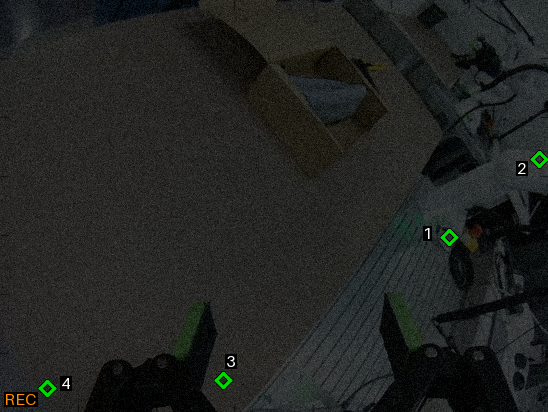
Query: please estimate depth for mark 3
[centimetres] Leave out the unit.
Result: 33.2
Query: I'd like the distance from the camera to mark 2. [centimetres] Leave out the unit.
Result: 56.6
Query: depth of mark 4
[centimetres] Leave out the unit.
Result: 22.5
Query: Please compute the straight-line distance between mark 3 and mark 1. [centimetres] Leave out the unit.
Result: 85.2
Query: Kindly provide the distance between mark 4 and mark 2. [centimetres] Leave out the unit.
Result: 101.4
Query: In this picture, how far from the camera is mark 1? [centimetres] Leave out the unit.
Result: 89.6
